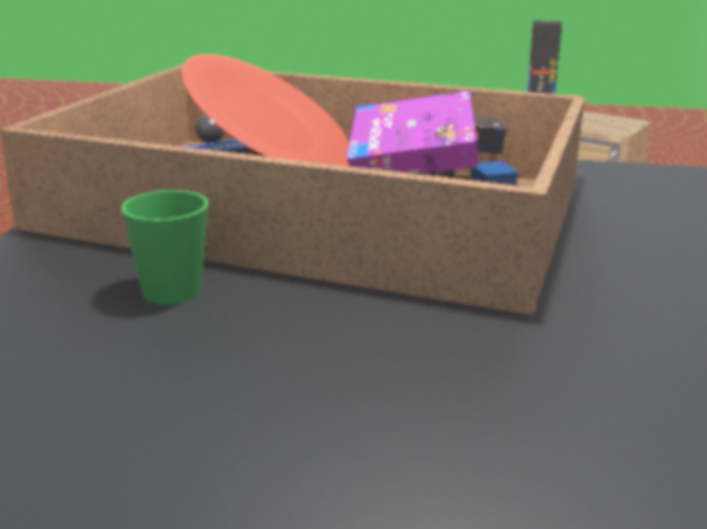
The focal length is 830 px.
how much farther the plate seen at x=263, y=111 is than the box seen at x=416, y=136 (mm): 134
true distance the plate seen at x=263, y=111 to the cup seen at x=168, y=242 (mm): 313
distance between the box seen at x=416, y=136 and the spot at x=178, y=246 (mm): 284
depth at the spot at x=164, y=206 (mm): 822
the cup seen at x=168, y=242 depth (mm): 763
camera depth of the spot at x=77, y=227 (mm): 934
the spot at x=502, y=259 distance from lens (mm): 778
